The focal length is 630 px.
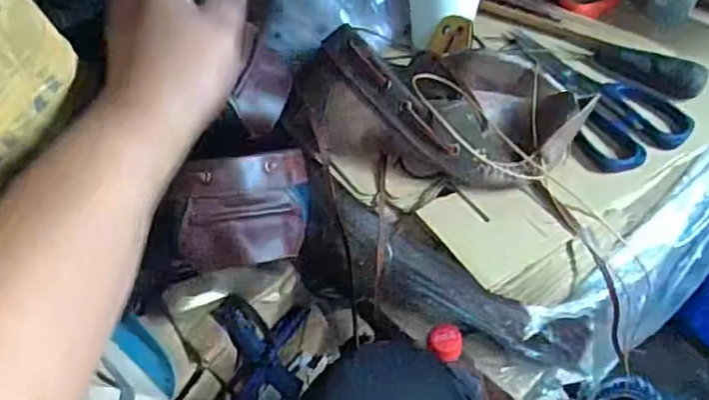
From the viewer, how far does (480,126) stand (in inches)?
18.35

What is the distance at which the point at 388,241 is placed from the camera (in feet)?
1.55

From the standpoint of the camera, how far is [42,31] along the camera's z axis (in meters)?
0.29

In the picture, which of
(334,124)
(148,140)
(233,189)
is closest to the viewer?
(148,140)

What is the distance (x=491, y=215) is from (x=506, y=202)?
0.052ft

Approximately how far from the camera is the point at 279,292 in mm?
539

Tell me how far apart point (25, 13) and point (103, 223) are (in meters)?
0.10

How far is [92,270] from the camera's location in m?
0.27

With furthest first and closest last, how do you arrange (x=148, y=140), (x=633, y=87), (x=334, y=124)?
(x=633, y=87) > (x=334, y=124) > (x=148, y=140)

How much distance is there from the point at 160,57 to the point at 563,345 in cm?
46.6

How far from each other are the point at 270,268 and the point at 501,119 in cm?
22.7

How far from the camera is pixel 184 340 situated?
0.52 metres

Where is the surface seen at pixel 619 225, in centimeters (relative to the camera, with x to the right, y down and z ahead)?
(19.9, 1.9, 47.1)

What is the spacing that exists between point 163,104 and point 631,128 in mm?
371

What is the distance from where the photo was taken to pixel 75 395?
263mm

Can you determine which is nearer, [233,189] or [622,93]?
[233,189]

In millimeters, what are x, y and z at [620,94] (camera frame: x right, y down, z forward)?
(219, -87, 518)

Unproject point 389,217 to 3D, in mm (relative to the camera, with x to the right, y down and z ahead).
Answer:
(27, 13, 474)

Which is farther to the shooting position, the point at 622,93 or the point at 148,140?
the point at 622,93

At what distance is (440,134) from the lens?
1.457 ft

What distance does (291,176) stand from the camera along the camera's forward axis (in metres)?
0.46

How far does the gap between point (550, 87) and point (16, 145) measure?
1.246 feet
